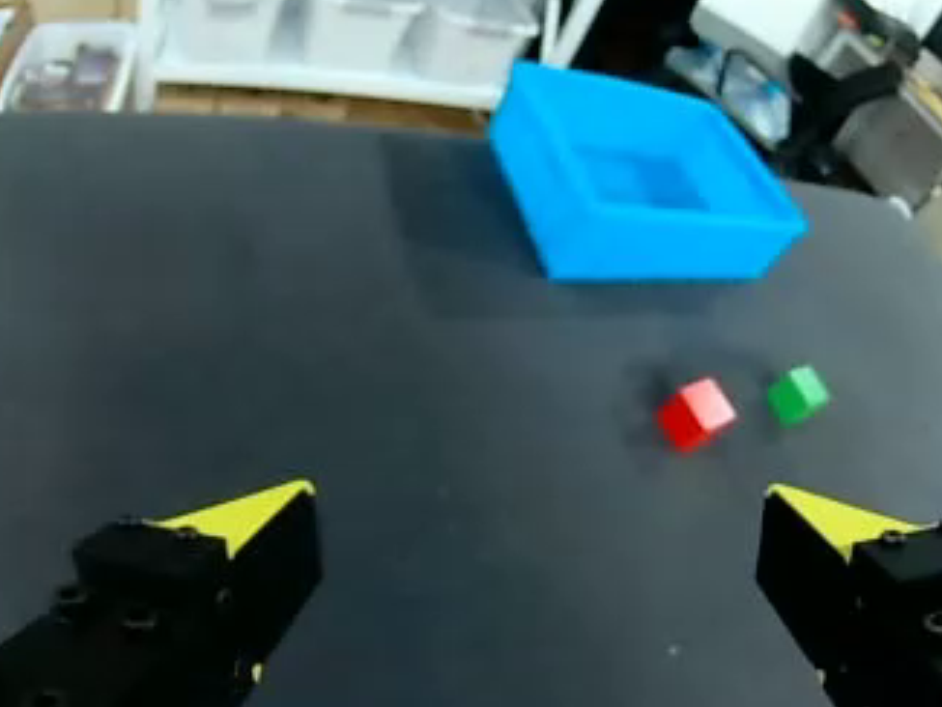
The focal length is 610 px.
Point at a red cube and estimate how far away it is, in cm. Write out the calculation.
Location: (697, 412)
Edge pixels: (666, 434), (723, 395)
Apparent size = sqrt((723 - 666)^2 + (434 - 395)^2) = 69 px
Real size ≈ 4.2 cm
Distance from the camera = focal length * real size / apparent size = 610 * 4.2 / 69 = 37.1 cm
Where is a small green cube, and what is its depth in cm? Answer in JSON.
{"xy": [798, 392], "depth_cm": 40.2}
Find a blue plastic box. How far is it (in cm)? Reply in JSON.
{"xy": [639, 183], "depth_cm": 54.0}
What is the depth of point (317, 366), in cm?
29.1
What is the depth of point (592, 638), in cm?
25.3
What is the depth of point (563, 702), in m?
0.226
